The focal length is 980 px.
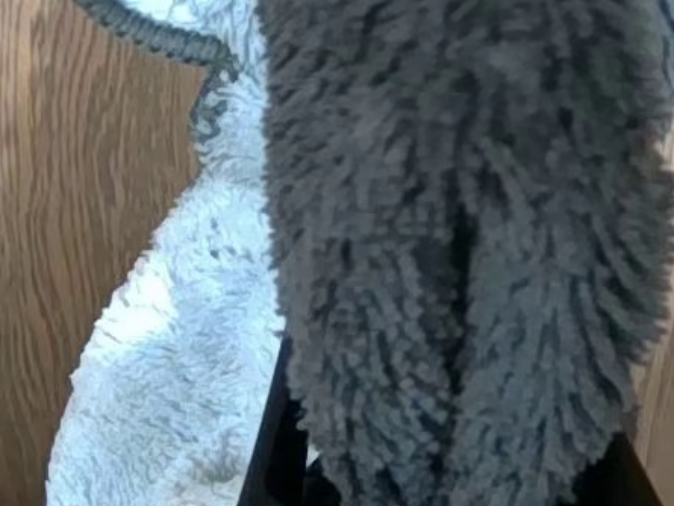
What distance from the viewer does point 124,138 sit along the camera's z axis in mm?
416

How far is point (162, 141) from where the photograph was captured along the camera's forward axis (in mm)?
415

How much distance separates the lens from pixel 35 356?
465 mm

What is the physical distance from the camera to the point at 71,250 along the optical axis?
44.0 cm
